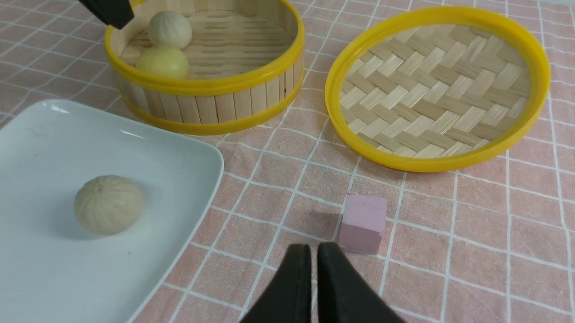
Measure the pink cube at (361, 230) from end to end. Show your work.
True size ≈ 4.7 cm
Edge pixels: (358, 250), (368, 196)
Size in the image = √((368 − 358)² + (250 − 196)²) = 55 px
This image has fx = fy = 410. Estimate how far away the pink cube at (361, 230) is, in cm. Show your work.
Depth = focal length × true size ÷ size in the image = 410 × 4.7 ÷ 55 = 35.0 cm
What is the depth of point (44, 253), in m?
0.34
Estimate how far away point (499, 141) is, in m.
0.37
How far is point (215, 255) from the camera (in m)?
0.34
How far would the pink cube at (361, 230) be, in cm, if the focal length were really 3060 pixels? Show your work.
Depth = focal length × true size ÷ size in the image = 3060 × 4.7 ÷ 55 = 261.5 cm
